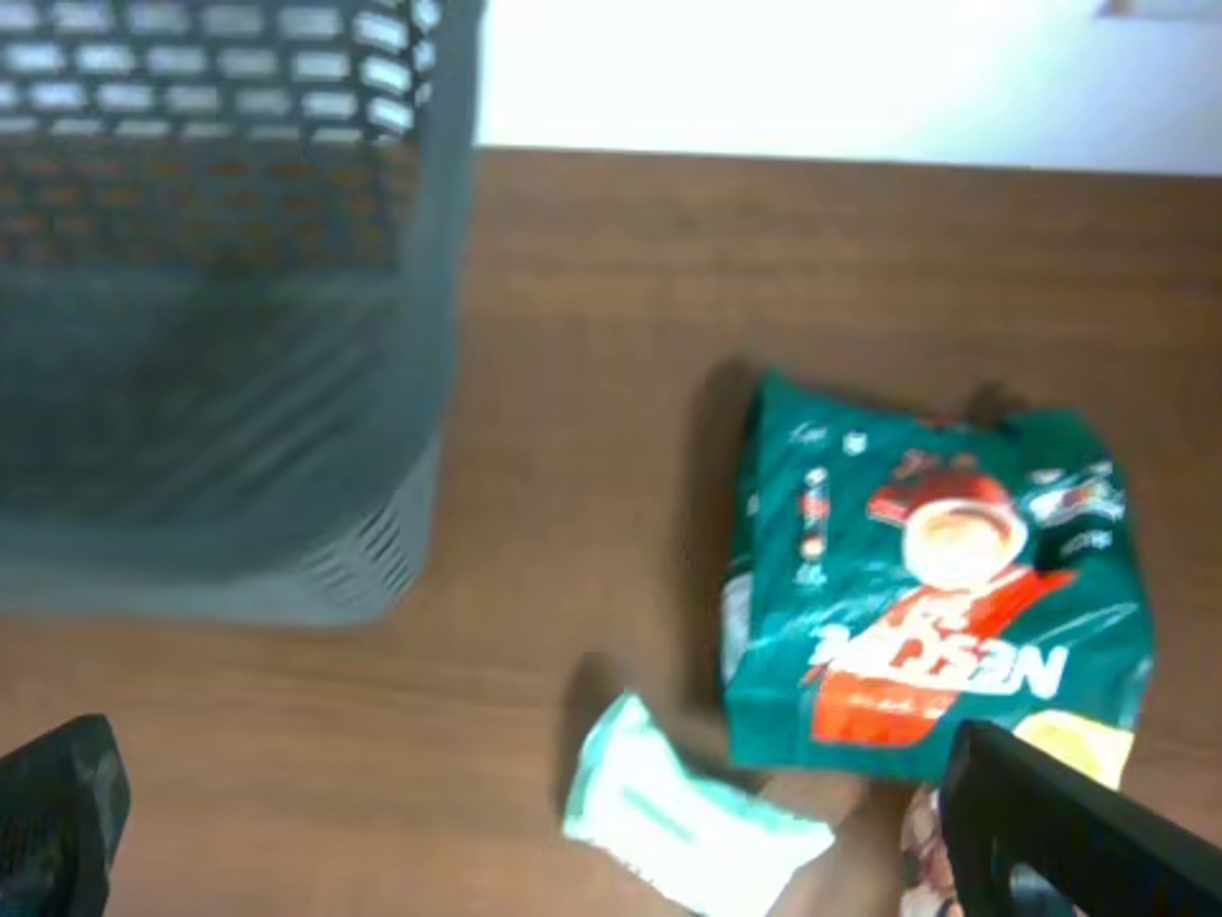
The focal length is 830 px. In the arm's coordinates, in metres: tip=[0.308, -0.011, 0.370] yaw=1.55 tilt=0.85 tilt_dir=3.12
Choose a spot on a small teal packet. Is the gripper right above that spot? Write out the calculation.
Small teal packet: pixel (683, 813)
Spot straight below the gripper: (536, 812)
Offset right in the picture ≈ 0.072 m
Offset up in the picture ≈ -0.002 m
Picture right, in the arm's axes = (cos(yaw), sin(yaw)) = (cos(1.55), sin(1.55)) = (0.021, 1.000)
Picture up, in the arm's axes = (-sin(yaw), cos(yaw)) = (-1.000, 0.021)
Move = offset right × picture right + offset up × picture up = 0.072 × (0.021, 1.000) + (-0.002) × (-1.000, 0.021) = (0.004, 0.072) m
Target = tip + move = (0.308, -0.011) + (0.004, 0.072) = (0.312, 0.061) m
Distance to move = √(0.004² + 0.072²) = 0.072 m
Lined up (within 0.02 m)? 0.072 ≥ 0.02, so no
